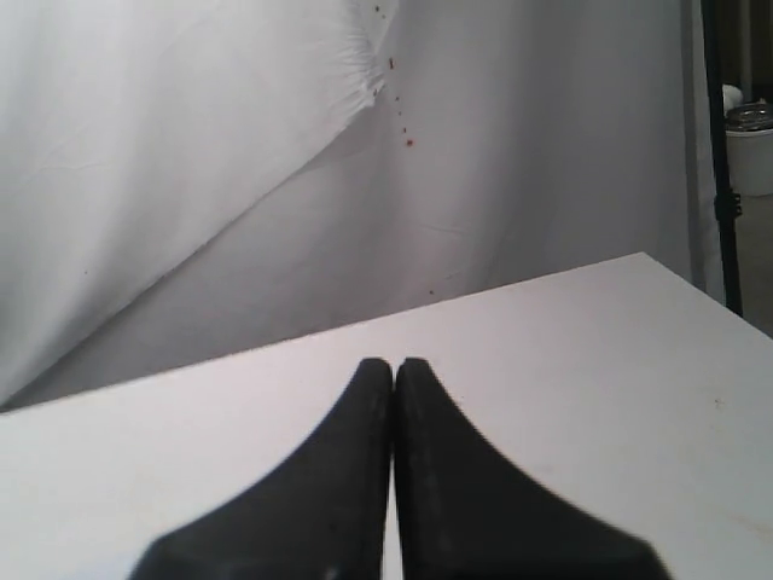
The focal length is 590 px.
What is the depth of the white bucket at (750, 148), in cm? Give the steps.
Real size ≈ 26.3 cm
Opposite edges: (749, 132), (751, 196)
Size in the image = √((751 − 749)² + (196 − 132)²) = 64 px
Distance from the camera = focal length × real size ÷ size in the image = 590 × 26.3 ÷ 64 = 242.5 cm
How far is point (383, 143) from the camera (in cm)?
92.3
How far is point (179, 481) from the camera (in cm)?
49.6
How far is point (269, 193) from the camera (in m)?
0.92
